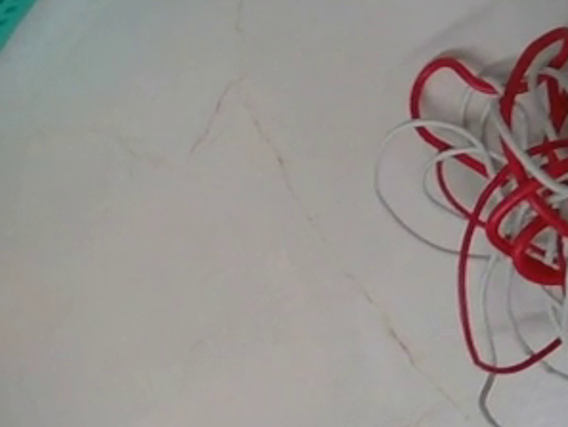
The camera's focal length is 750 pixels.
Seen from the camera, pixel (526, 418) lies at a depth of 24 centimetres.
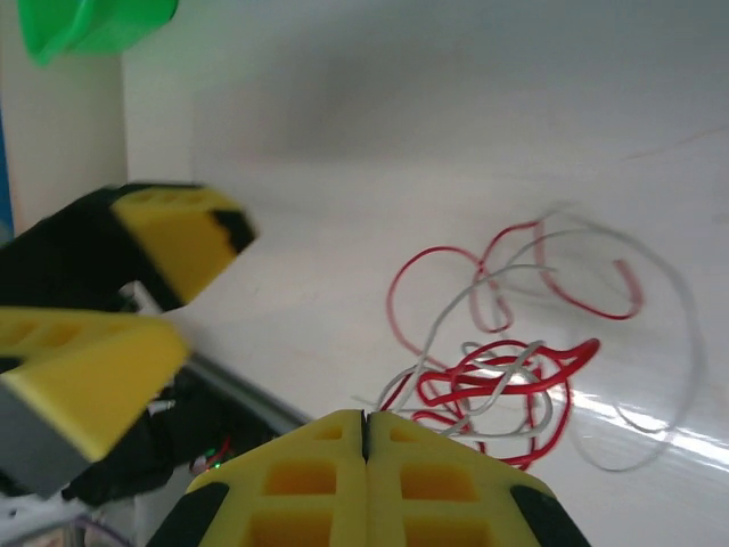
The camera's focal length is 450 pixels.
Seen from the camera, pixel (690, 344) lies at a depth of 19 centimetres.
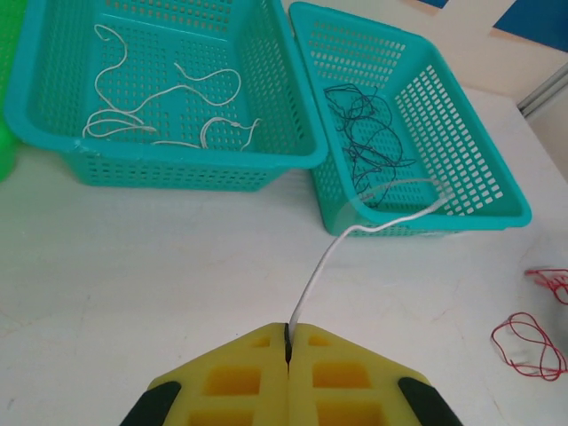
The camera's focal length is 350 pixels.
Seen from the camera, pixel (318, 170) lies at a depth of 41 centimetres.
